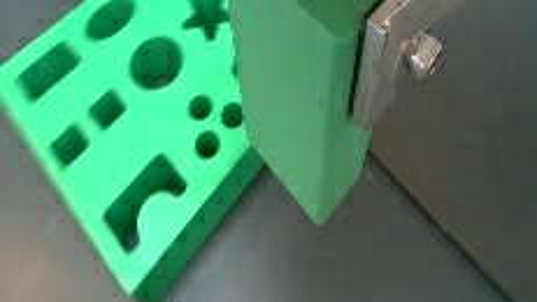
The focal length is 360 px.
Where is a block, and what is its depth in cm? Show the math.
Location: (129, 103)
Edge pixels: (79, 8), (228, 206)
Span in pixels = sqrt((228 - 79)**2 + (206 - 8)**2) = 248 px
Real span ~ 23.1 cm
Distance from the camera = focal length * real span / span in pixels = 360 * 23.1 / 248 = 33.5 cm
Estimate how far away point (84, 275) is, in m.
0.321
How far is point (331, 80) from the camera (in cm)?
12.0
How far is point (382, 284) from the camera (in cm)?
32.6
